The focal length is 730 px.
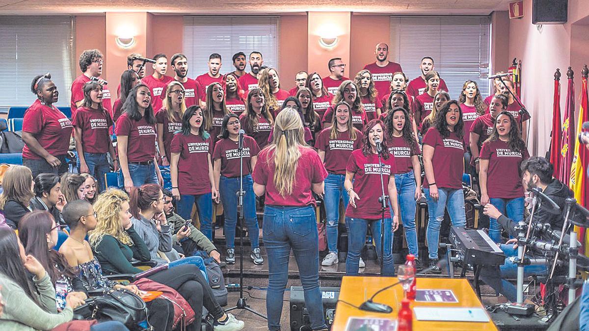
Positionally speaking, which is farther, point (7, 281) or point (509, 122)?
point (509, 122)

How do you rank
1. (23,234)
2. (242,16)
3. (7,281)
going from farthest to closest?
1. (242,16)
2. (23,234)
3. (7,281)

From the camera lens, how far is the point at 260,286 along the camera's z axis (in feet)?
22.7

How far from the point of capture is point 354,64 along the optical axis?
38.3ft

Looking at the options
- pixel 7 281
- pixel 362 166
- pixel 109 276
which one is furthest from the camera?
pixel 362 166

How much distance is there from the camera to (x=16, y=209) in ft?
17.3

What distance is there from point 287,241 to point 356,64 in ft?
23.0

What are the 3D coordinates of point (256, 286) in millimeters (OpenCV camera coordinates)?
(-356, 1145, 6930)

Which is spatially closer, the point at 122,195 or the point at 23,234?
the point at 23,234

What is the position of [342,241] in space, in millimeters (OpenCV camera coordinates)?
(489, 765, 7395)

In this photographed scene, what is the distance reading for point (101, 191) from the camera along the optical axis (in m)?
7.16

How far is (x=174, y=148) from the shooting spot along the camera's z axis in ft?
22.7

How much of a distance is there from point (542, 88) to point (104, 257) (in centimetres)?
562

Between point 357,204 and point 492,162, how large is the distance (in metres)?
1.57

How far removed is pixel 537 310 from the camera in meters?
4.95

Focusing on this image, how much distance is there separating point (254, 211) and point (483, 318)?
3.79m

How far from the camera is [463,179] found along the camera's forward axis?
26.4ft

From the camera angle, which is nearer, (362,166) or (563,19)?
(362,166)

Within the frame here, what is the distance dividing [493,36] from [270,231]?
7.41 metres

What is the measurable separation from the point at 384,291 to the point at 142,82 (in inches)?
180

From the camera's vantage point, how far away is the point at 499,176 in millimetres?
6730

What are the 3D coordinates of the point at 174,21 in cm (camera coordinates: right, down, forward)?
(-196, -235, 1194)

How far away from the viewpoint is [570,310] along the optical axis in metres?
3.38
